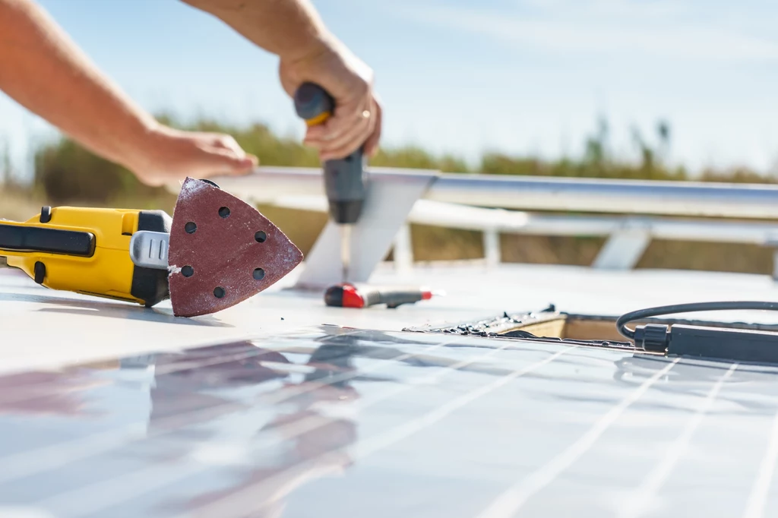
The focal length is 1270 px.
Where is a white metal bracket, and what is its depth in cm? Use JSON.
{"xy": [365, 230], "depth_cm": 121.9}
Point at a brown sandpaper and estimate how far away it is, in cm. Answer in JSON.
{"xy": [222, 251], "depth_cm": 83.8}
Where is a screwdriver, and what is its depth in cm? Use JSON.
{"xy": [336, 169], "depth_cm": 117.5}
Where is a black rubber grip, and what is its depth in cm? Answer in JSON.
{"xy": [390, 295], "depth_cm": 104.9}
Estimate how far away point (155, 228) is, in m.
0.873
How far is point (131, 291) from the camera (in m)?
0.890
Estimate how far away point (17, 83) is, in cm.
128.8
